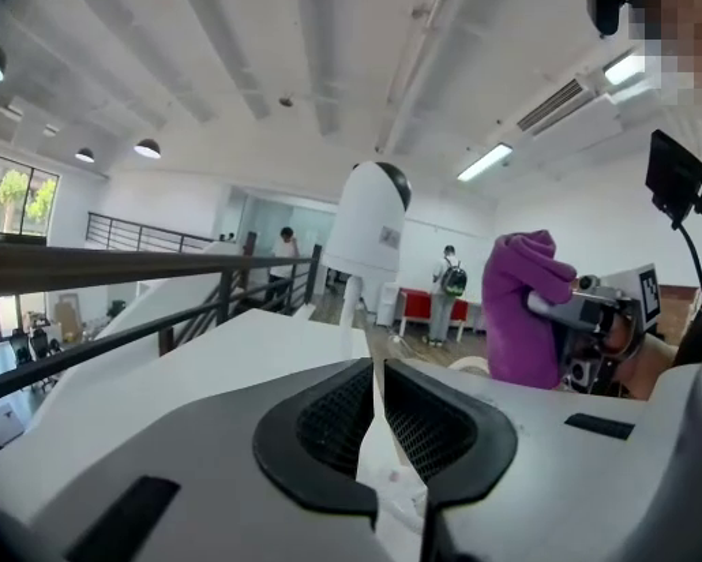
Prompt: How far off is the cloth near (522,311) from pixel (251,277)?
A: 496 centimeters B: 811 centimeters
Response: A

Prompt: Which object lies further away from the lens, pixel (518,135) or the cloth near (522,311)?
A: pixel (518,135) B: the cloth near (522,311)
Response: A

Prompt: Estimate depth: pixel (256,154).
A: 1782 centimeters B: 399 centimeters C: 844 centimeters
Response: B

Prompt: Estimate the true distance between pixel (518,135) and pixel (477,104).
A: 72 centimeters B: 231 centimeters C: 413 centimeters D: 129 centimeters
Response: A

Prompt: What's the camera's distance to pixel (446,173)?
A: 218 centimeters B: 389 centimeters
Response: B

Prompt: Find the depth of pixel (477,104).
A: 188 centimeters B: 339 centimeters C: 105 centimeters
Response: A

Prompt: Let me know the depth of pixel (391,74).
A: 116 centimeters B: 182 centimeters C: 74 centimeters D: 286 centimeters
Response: B

